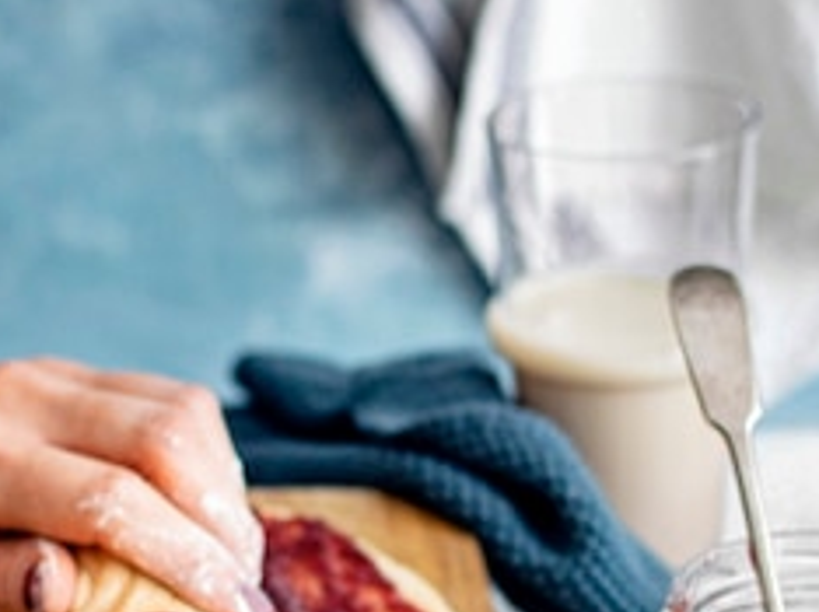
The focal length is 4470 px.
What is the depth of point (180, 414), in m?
1.293
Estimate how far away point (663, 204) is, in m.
1.463
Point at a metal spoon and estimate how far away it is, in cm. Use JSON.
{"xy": [733, 414], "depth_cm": 124.2}
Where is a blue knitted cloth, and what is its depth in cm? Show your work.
Location: (463, 480)
Endpoints: (250, 354), (663, 603)
Span in the image = √((663 - 250)² + (603 - 354)²) = 482 px
Physical span ≈ 15.1 cm
Distance = focal length · physical span / span in the image = 4470 · 15.1 / 482 = 140.0 cm
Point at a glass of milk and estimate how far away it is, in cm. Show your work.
Location: (614, 278)
Endpoints: (607, 82), (663, 557)
Span in the image = √((663 - 607)² + (557 - 82)²) = 478 px
Physical span ≈ 15.8 cm
Distance = focal length · physical span / span in the image = 4470 · 15.8 / 478 = 147.8 cm
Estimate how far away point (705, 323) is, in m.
1.282
